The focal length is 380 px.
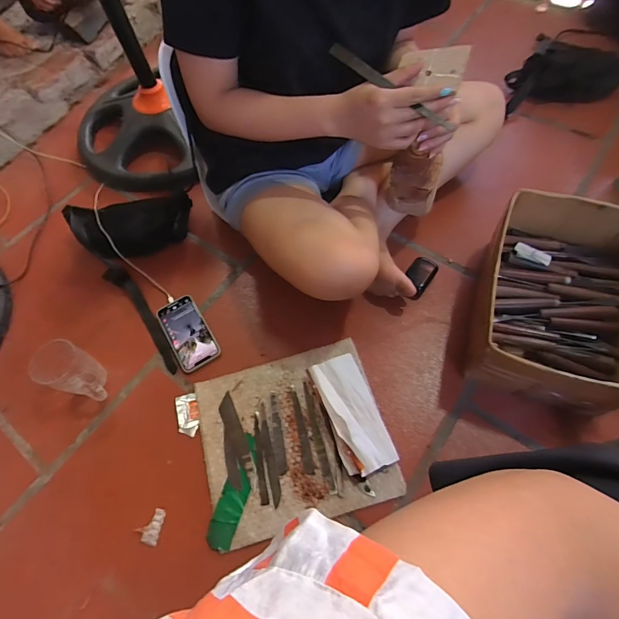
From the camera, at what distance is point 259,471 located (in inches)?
24.76

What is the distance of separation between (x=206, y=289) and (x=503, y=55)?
931mm

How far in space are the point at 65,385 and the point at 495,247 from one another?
746 millimetres

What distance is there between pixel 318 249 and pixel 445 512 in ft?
1.373

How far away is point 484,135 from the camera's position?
0.763m

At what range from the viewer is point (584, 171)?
0.792 metres

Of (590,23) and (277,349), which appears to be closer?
(277,349)

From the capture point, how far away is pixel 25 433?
0.697 m

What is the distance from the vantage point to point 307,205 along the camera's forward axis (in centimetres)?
59.8

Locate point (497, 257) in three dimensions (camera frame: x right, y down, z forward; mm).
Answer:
(300, -83, 605)

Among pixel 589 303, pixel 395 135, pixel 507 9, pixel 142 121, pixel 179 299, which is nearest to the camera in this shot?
pixel 395 135

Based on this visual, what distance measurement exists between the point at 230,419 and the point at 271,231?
0.337 metres

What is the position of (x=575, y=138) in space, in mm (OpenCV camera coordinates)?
(576, -371, 821)

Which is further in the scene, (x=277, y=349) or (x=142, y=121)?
(x=142, y=121)

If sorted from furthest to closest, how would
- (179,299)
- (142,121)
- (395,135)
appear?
(142,121), (179,299), (395,135)

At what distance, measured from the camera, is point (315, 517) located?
17.0cm

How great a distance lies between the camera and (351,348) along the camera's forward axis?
0.708 meters

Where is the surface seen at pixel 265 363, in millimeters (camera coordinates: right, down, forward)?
(-82, 101, 715)

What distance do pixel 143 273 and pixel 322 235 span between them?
43.4 centimetres

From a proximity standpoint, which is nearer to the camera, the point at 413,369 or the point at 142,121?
the point at 413,369

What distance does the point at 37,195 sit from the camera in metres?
0.933

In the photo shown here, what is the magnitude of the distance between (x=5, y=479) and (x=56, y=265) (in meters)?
0.438

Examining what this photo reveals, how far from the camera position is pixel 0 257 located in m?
0.870
